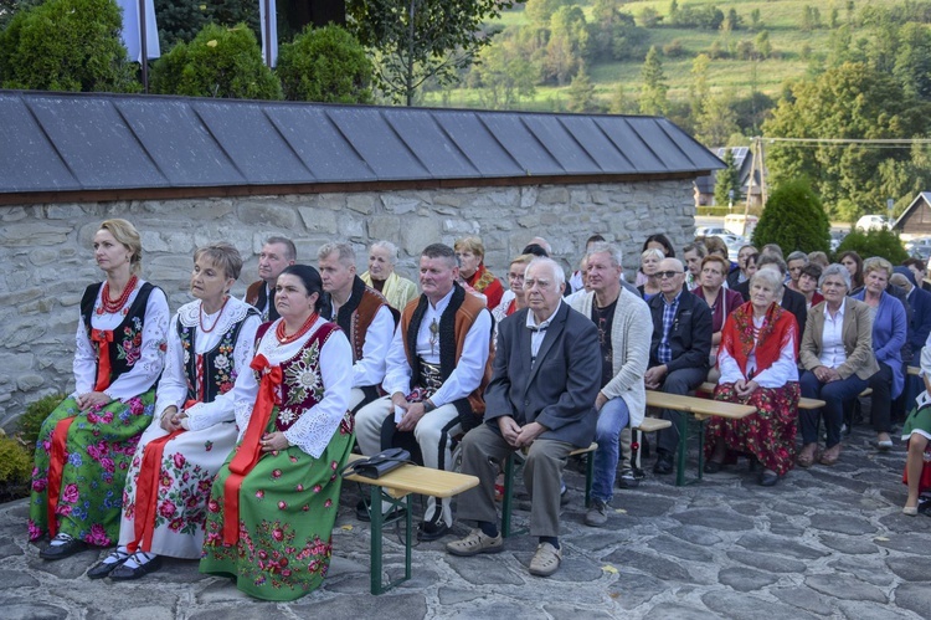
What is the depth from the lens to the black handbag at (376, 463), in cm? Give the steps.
Opposite edges: (343, 476), (410, 453)
Actual size parallel to the image plane ≈ 35.5 cm
Apparent size = √((410 - 343)² + (476 - 453)²) = 71 px
Focal length ≈ 1010 px
Distance = focal length · actual size / apparent size = 1010 · 35.5 / 71 = 505.0 cm
